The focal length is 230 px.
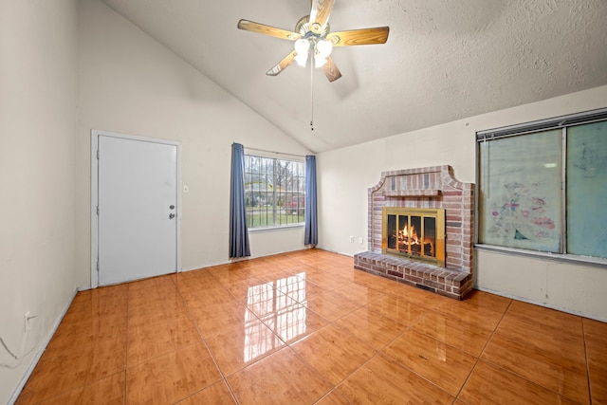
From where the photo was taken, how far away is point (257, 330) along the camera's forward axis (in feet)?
6.33

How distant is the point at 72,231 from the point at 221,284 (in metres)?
1.76

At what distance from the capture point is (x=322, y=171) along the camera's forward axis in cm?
486

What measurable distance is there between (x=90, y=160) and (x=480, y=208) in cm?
486

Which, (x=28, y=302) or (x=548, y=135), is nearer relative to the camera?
(x=28, y=302)

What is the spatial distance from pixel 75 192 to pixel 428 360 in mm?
3945

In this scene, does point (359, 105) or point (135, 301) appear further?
point (359, 105)

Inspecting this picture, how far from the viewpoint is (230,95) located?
12.8ft

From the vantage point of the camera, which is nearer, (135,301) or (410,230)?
(135,301)

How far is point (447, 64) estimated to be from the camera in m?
2.26

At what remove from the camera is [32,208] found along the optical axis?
60.4 inches

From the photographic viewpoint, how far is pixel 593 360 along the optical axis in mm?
1550

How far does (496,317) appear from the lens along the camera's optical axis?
2.12m

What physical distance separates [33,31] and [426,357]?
357 centimetres

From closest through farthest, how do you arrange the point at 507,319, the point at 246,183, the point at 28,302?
the point at 28,302 < the point at 507,319 < the point at 246,183

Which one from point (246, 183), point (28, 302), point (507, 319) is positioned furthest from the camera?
point (246, 183)

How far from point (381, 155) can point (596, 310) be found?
2.81 meters

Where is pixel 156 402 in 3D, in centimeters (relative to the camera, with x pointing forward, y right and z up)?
(124, -80, -110)

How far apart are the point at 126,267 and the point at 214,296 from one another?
1404mm

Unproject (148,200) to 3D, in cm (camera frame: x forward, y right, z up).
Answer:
(315, -216, 3)

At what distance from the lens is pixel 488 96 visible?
2.46m

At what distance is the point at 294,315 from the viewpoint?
216cm

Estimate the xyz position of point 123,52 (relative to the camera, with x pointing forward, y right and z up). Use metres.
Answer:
(3.00, -2.40, 2.00)
